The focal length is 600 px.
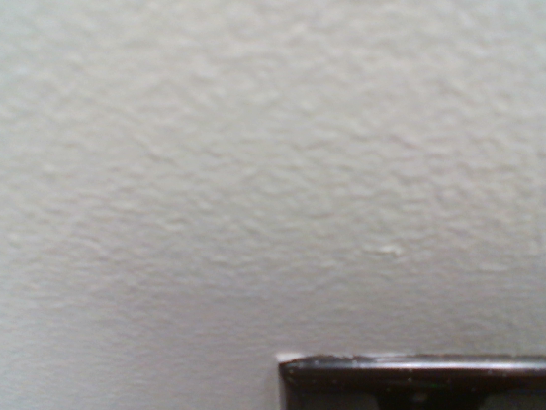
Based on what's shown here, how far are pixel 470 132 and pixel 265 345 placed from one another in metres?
0.049

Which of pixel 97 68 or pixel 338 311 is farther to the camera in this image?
pixel 338 311

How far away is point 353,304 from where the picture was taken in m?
0.085

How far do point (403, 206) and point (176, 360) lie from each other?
1.93 inches

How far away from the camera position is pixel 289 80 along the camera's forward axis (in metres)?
0.058

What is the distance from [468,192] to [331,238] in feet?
0.056

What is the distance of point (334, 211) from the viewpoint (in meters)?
0.071

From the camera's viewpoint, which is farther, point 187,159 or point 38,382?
point 38,382

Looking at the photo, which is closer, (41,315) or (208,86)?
(208,86)

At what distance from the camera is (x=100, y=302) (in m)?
0.086

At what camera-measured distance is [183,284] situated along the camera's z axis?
8.3 cm

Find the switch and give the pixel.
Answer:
(434, 371)

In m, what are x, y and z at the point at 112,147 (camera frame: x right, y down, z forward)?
(-0.017, -0.006, 0.065)

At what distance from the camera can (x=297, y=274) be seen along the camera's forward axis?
8.0cm

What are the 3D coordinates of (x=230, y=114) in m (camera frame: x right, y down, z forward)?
(-0.004, -0.009, 0.061)

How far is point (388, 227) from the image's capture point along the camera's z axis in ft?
0.238

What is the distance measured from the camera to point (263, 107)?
0.060 m

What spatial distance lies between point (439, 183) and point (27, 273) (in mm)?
55
